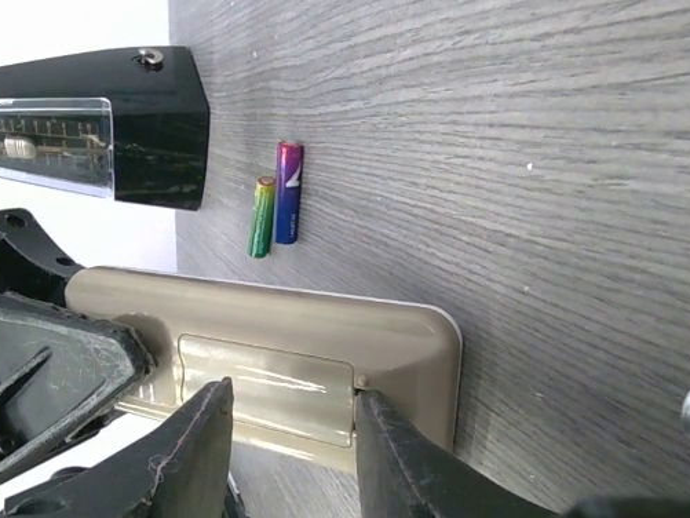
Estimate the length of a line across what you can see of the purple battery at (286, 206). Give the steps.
Physical span ≈ 4.3 cm
Edge pixels: (285, 243), (290, 143)
Span in pixels = √((290 - 285)² + (243 - 143)²) = 100 px
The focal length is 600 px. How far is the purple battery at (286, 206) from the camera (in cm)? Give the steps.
Depth = focal length × physical span / span in pixels = 600 × 4.3 / 100 = 25.8 cm
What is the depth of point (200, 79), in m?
0.434
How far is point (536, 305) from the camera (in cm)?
12.8
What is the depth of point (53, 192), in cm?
63.0
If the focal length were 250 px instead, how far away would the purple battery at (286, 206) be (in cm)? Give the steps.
Depth = focal length × physical span / span in pixels = 250 × 4.3 / 100 = 10.8 cm
